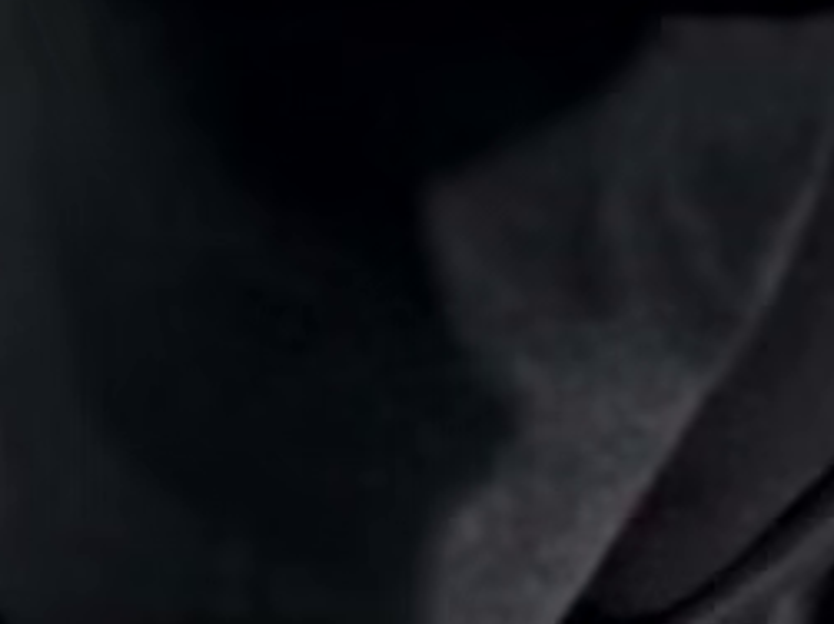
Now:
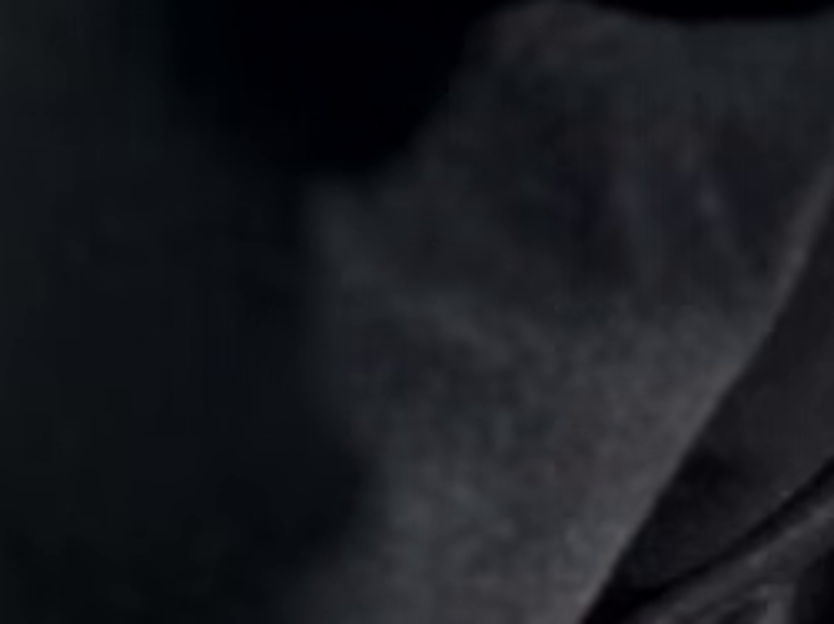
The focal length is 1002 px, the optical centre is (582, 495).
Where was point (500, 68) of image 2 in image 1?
moved
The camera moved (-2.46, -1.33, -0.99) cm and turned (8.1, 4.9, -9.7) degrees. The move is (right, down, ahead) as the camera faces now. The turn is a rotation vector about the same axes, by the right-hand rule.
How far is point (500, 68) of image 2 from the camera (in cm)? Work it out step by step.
In image 1: it moved, so can't triangulate
Estimated depth: about 5.7 cm
